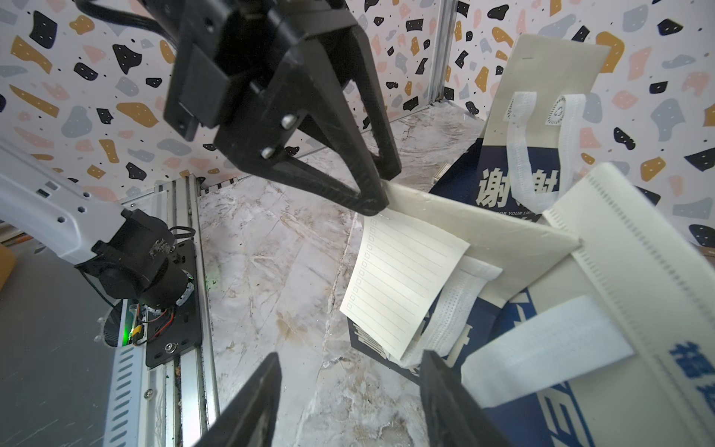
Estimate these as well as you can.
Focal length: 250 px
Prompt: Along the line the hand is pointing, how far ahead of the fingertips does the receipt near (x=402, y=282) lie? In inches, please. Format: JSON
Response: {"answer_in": 3.9}

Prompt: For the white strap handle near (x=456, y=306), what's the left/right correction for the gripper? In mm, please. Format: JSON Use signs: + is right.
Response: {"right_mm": 82}

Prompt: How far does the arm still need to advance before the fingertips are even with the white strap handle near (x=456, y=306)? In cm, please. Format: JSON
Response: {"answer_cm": 8.9}

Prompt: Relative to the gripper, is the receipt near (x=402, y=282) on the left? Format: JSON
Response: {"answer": false}

